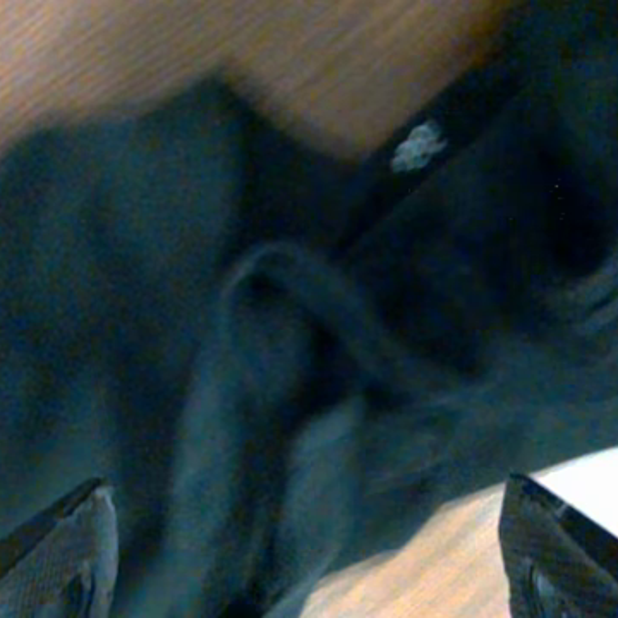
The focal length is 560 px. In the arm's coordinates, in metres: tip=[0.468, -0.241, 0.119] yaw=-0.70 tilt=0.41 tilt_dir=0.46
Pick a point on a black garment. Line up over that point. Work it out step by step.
Black garment: pixel (225, 320)
Going straight down, the gripper lands at: (256, 373)
Offset right in the picture ≈ -0.011 m
Offset up in the picture ≈ 0.021 m
Picture right, in the arm's axes = (cos(yaw), sin(yaw)) = (cos(-0.70), sin(-0.70)) = (0.765, -0.644)
Picture up, in the arm's axes = (-sin(yaw), cos(yaw)) = (0.644, 0.765)
Move = offset right × picture right + offset up × picture up = -0.011 × (0.765, -0.644) + 0.021 × (0.644, 0.765) = (0.005, 0.023) m
Goal = tip + move = (0.468, -0.241) + (0.005, 0.023) = (0.473, -0.218) m
Distance to move = √(0.005² + 0.023²) = 0.024 m
Lined up before the move (within 0.02 m)? 0.024 ≥ 0.02, so no
